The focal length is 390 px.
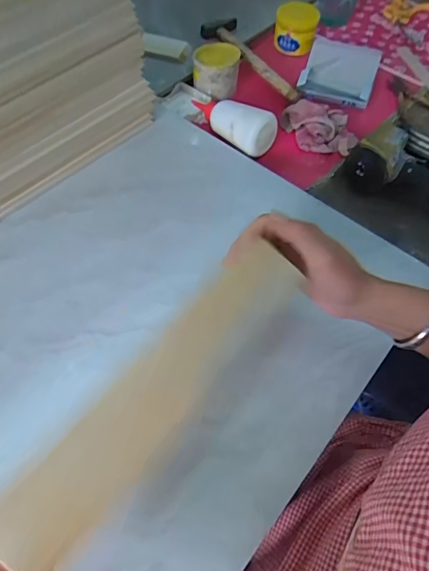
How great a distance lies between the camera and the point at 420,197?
537 mm

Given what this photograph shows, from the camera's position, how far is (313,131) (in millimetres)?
607

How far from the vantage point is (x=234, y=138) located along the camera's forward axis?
2.035 ft

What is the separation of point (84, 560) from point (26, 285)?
0.291 metres

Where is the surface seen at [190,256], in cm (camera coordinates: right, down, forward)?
(-3.1, -3.6, 49.5)

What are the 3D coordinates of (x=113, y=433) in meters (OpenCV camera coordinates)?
(-0.092, 0.135, 0.352)

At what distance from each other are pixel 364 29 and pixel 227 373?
78.6cm

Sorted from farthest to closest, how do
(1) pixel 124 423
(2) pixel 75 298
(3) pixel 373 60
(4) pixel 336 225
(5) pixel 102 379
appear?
(3) pixel 373 60 → (4) pixel 336 225 → (2) pixel 75 298 → (5) pixel 102 379 → (1) pixel 124 423

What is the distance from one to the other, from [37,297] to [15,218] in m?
0.127

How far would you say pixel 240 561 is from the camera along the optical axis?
1.108 ft

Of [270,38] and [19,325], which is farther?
[270,38]

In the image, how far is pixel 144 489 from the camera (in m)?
0.344

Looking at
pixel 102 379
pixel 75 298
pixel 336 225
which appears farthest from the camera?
pixel 336 225

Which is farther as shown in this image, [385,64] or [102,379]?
[385,64]

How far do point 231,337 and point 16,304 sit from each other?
251 mm

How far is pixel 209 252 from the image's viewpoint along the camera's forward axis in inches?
19.85

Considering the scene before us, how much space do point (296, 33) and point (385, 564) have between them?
819 millimetres

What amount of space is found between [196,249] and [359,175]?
248mm

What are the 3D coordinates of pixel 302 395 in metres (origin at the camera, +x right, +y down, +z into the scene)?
(0.089, 0.111, 0.394)

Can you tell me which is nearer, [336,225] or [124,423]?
[124,423]

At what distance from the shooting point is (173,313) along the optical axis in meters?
0.443

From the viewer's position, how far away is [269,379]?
0.389m

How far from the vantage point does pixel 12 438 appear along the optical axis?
0.371 metres
